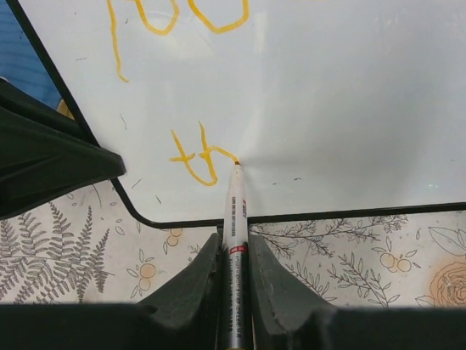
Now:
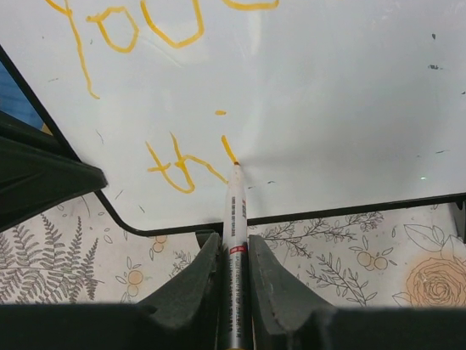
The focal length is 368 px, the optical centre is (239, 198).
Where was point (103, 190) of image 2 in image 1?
[120, 178]
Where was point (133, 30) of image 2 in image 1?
[173, 11]
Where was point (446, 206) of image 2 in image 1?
out of view
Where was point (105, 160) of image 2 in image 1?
[126, 146]
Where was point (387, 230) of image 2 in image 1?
[411, 232]
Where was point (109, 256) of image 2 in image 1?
[120, 248]
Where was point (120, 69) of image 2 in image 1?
[155, 51]
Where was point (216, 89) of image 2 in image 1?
[254, 77]
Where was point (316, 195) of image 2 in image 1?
[344, 193]
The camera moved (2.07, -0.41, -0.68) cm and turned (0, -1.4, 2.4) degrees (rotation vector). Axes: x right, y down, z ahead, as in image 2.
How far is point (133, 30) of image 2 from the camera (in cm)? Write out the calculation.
Same point in image 1: (173, 11)
Lens distortion: small
With the camera's turn undone = (173, 11) rotated by (0, 1.4, -2.4) degrees = (175, 15)
Parallax in x = 175 - 133 = 42 px
Pixels from centre = 175 - 239 = -64 px
Depth = (focal length * move right - pixels from centre * move ahead) / parallax = (368 * 2.07 - (-64) * (-0.68)) / 42 = (761.76 - 43.52) / 42 = 718.24 / 42 = 17.1 cm
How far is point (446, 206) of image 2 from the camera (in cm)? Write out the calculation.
Same point in image 1: out of view, so can't triangulate
Estimated depth ≈ 23.5 cm
